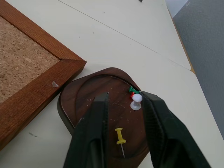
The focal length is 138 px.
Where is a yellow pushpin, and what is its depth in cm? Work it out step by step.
Position in the image: (121, 137)
Edges: (119, 128), (123, 155)
Apparent size = √((123 - 119)² + (155 - 128)²) = 27 px
Real size ≈ 2.2 cm
Depth = focal length × real size / apparent size = 138 × 2.2 / 27 = 11.2 cm
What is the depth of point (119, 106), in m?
0.142
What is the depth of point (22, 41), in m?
0.125
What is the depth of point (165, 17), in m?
0.436
